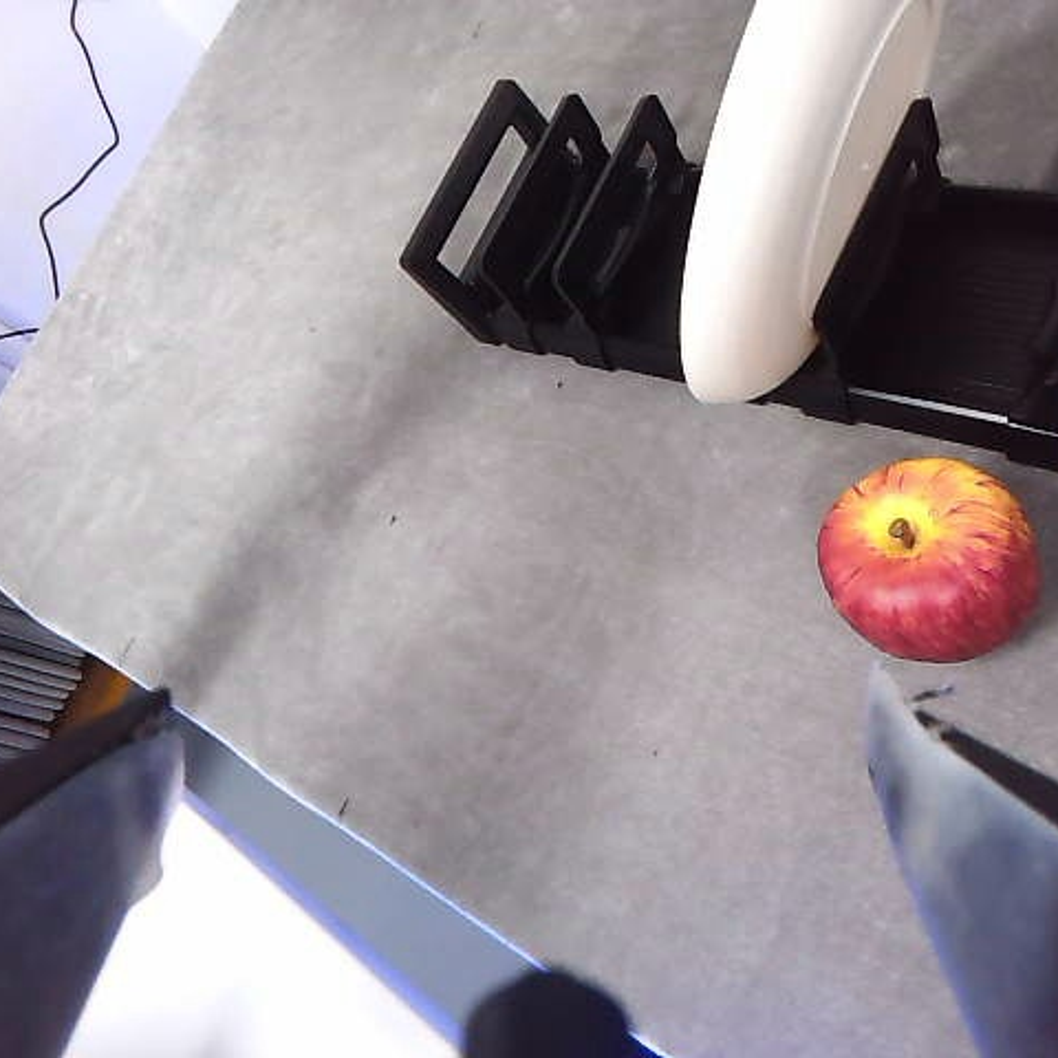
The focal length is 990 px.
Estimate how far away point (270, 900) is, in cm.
50.5
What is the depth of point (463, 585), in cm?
52.0
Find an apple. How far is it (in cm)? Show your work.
Pixel: (929, 558)
Edge pixels: (929, 457), (929, 662)
Apparent size = 662 − 457 = 205 px
Real size ≈ 7.2 cm
Distance = focal length × real size ÷ apparent size = 990 × 7.2 ÷ 205 = 34.8 cm
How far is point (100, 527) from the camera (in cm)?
71.0
